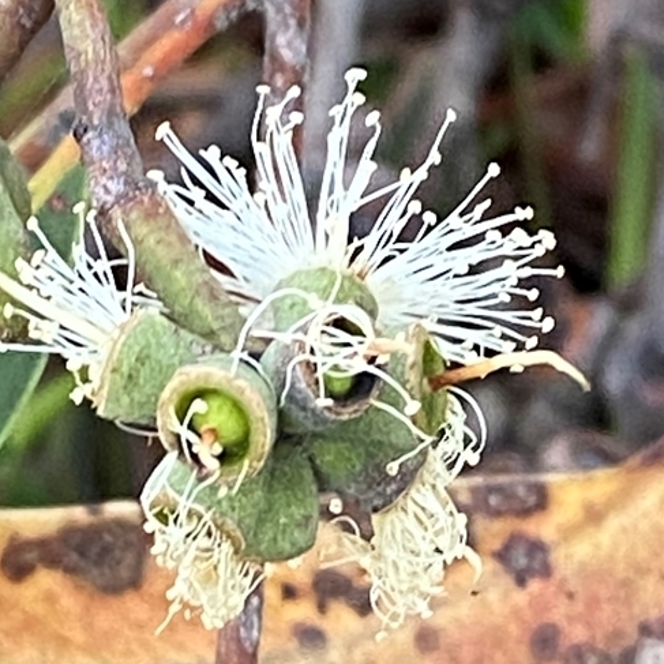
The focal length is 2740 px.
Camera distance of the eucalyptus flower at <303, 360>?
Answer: 12.6 cm
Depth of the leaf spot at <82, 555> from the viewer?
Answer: 17.8 cm
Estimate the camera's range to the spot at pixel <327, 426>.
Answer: 13.0 cm
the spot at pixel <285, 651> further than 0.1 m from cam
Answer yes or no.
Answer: yes
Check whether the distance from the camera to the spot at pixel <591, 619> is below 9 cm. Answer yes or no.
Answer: no
